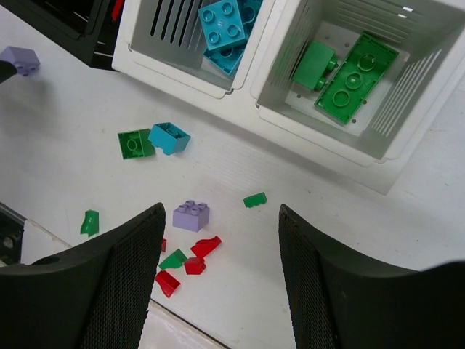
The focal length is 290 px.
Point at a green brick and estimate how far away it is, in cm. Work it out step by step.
Location: (134, 143)
Edges: (134, 131), (138, 157)
Apparent span = √((138 - 134)² + (157 - 131)²) = 26 px
Physical span ≈ 3.1 cm
Depth = focal length · physical span / apparent span = 290 · 3.1 / 26 = 34.6 cm
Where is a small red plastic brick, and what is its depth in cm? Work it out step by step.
Location: (204, 246)
Edges: (194, 254), (216, 236)
Apparent span = √((216 - 194)² + (254 - 236)²) = 28 px
Physical span ≈ 3.4 cm
Depth = focal length · physical span / apparent span = 290 · 3.4 / 28 = 35.2 cm
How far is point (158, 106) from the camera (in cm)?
33.0
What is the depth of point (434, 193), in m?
0.259
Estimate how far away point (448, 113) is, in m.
0.240
